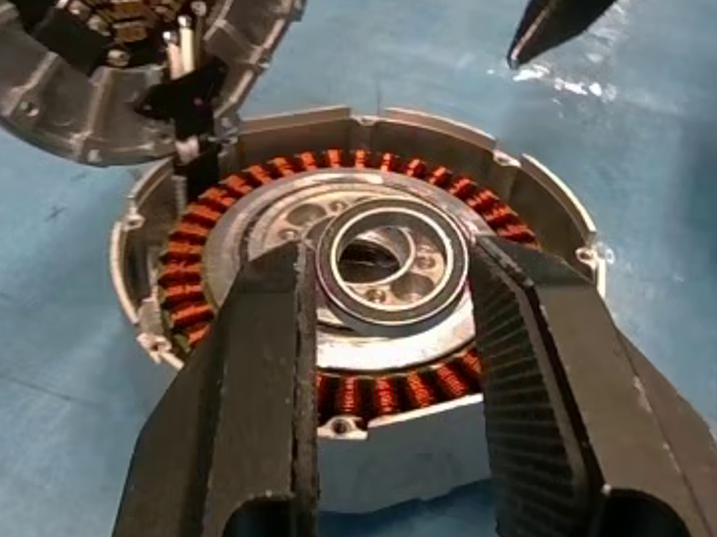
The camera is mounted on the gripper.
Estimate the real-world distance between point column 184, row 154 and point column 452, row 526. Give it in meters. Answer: About 0.092 m apart.
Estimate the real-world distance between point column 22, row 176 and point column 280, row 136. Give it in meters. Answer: About 0.080 m apart.
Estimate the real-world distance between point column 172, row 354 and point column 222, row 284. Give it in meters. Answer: About 0.016 m apart.
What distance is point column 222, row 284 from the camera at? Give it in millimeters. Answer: Close to 148 mm.
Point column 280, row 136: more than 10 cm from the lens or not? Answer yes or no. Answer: Yes
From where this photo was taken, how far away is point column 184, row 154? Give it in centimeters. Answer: It's roughly 16.9 cm from the lens.
